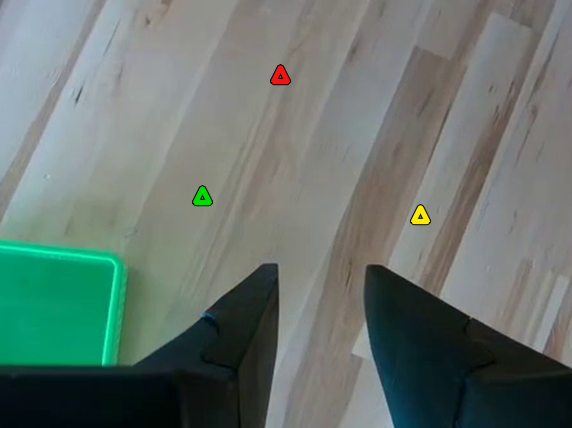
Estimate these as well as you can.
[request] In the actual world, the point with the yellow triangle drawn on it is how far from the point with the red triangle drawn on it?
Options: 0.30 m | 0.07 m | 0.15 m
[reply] 0.15 m
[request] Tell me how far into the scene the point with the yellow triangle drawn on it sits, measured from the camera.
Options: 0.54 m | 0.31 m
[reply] 0.31 m
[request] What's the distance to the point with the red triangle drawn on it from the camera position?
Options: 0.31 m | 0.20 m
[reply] 0.31 m
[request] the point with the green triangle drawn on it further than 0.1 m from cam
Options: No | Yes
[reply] Yes
